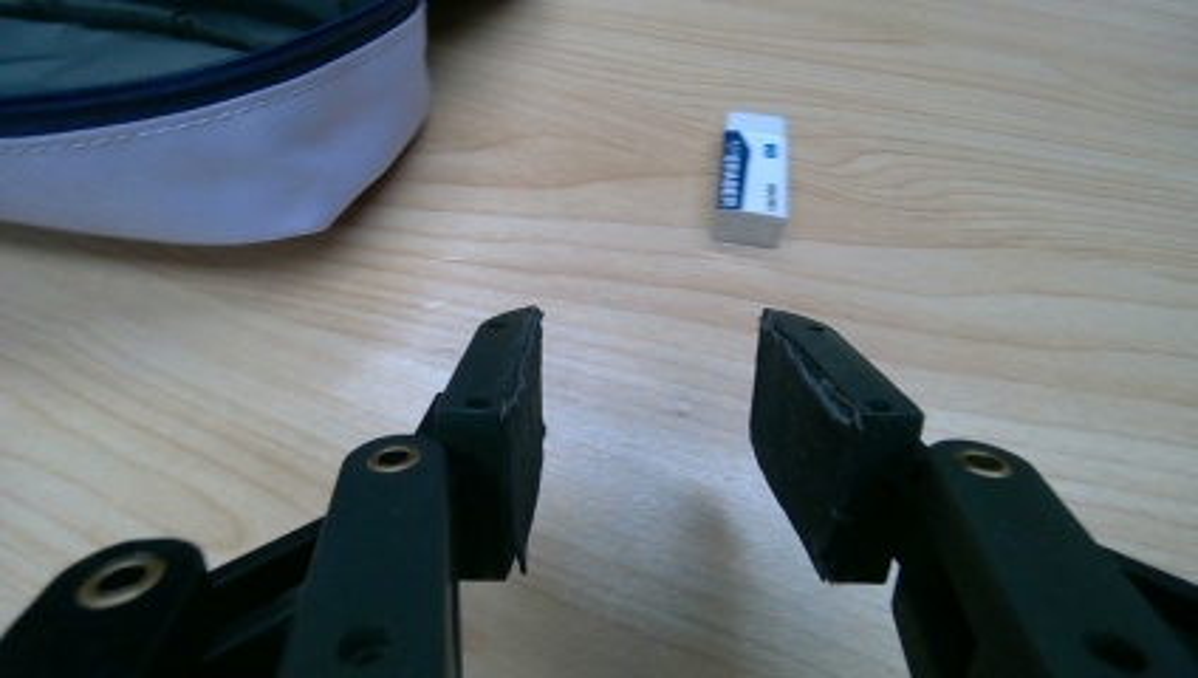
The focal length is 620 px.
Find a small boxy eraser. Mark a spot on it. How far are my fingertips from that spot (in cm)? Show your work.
Where the fingertips would meet: at (646, 374), depth ≈ 11.2 cm
Small boxy eraser: at (755, 190), depth ≈ 15.6 cm
Ahead = object depth − fingertip depth = 15.6 − 11.2 = 4.4 cm
Right of the fingertips ≈ 3.1 cm
Down from the fingertips ≈ -4.4 cm
Straight-line distance = √(ahead² + right² + down²) = √(4.4² + 3.1² + (-4.4)²) = 7.0 cm
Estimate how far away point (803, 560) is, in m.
0.115
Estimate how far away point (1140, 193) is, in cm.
17.4
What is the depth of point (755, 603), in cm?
11.1
